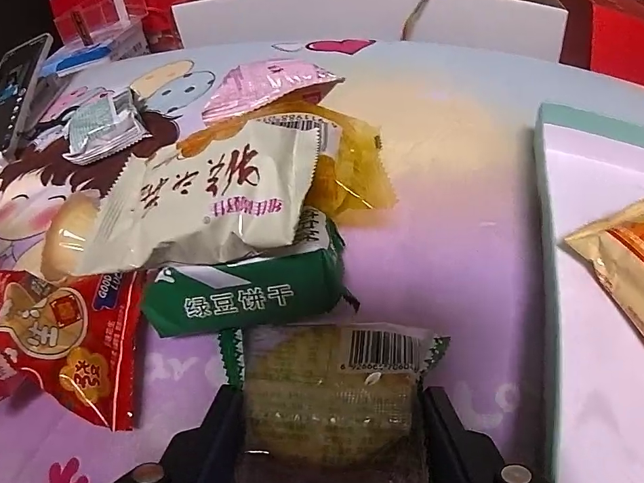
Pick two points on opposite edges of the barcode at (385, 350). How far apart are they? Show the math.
Physical span ~ 2.2 cm
Endpoints: (348, 349), (419, 352)
Apparent span = sqrt((419 - 348)**2 + (352 - 349)**2) = 71 px
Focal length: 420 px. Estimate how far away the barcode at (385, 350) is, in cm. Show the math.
Depth = focal length * physical span / apparent span = 420 * 2.2 / 71 = 13.0 cm
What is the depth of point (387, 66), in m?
0.278
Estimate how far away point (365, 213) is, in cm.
18.8
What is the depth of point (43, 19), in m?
0.475
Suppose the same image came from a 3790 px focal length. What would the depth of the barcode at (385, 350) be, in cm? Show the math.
Depth = focal length * physical span / apparent span = 3790 * 2.2 / 71 = 117.4 cm
